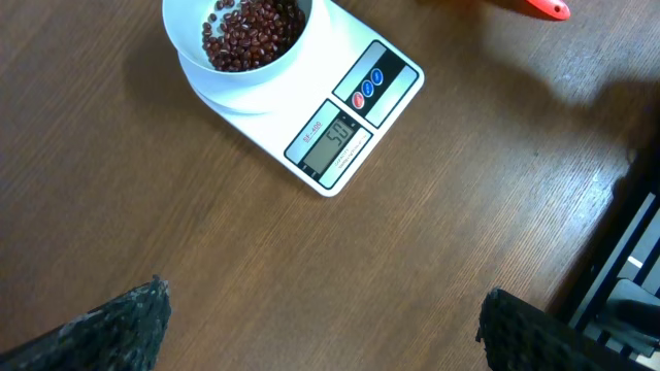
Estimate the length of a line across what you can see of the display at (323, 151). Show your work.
Actual size ≈ 5.1 cm
Opposite edges: (311, 167), (345, 124)
Size in pixels = √((345 - 311)² + (167 - 124)²) = 55 px
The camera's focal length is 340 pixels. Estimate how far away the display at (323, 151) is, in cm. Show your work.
Distance = focal length × actual size / size in pixels = 340 × 5.1 / 55 = 31.5 cm
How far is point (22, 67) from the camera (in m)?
0.36
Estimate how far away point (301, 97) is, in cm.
31.2
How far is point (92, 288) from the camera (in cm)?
32.8
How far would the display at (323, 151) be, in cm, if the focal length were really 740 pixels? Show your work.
Distance = focal length × actual size / size in pixels = 740 × 5.1 / 55 = 68.6 cm
